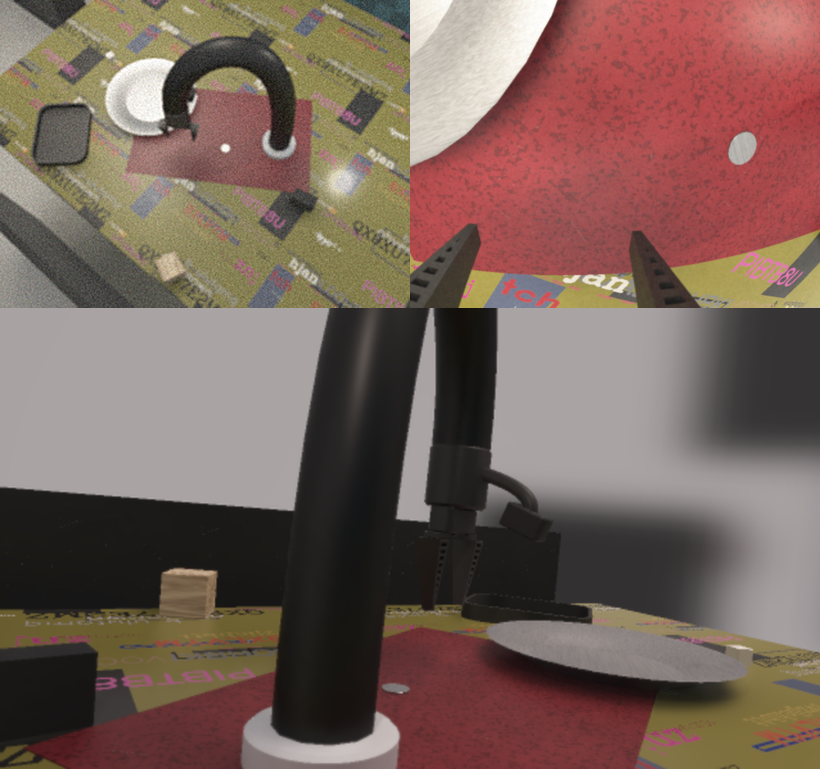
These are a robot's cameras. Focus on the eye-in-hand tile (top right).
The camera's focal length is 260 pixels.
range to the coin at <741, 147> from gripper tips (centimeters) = 13.0
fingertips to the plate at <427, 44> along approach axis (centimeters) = 4.8
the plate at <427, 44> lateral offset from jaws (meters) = left 0.073
